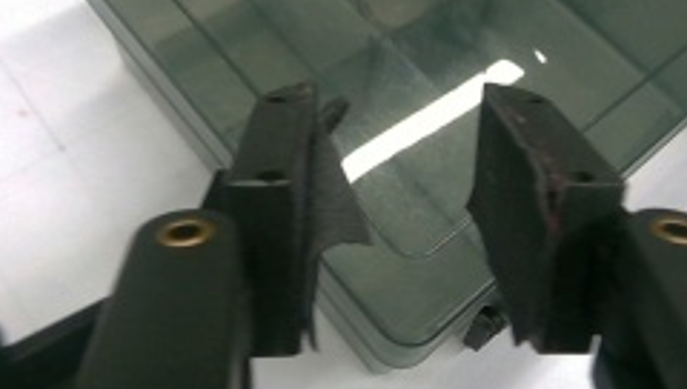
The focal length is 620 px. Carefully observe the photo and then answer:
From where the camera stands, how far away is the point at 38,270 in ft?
0.549

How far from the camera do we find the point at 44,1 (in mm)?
204

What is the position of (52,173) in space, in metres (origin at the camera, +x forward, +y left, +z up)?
(0.179, 0.082, 0.006)

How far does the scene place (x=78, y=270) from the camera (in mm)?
168

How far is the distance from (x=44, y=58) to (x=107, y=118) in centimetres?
3.0

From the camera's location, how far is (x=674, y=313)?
0.060m

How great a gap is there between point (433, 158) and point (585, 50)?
58 millimetres

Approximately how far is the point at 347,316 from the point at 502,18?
0.317 ft

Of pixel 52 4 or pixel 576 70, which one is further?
pixel 52 4

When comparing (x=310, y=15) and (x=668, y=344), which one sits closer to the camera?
(x=668, y=344)

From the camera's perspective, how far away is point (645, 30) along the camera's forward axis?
166 millimetres

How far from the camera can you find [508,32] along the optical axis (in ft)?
0.563

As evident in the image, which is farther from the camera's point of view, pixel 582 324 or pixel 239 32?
pixel 239 32

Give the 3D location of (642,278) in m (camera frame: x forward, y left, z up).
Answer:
(0.068, -0.033, -0.009)

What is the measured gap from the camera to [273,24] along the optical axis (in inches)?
6.12

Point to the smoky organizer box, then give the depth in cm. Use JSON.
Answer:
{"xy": [476, 50], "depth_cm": 16.5}

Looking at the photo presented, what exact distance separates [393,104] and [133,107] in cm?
8.5

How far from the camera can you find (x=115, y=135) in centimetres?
18.6
